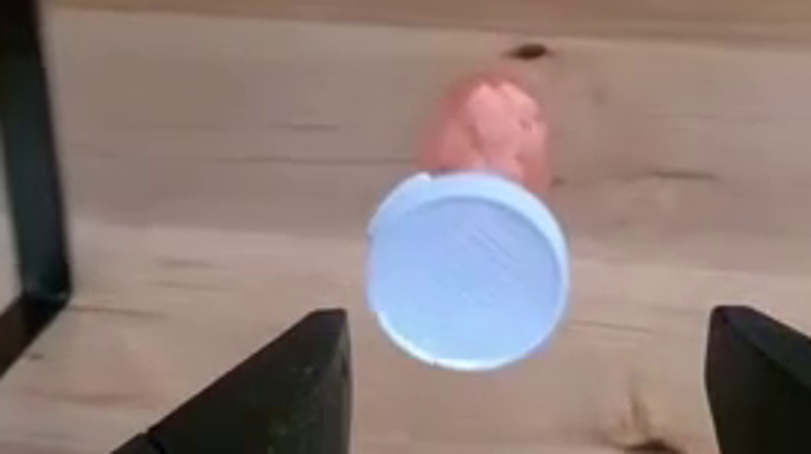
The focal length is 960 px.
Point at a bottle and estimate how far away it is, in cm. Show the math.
Location: (470, 268)
Edges: (372, 221), (557, 221)
Size in the image = 557 - 372 = 185 px
Actual size ≈ 2.4 cm
Depth = focal length * actual size / size in the image = 960 * 2.4 / 185 = 12.5 cm
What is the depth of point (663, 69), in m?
0.179
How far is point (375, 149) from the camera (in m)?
0.189
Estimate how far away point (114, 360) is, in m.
0.211
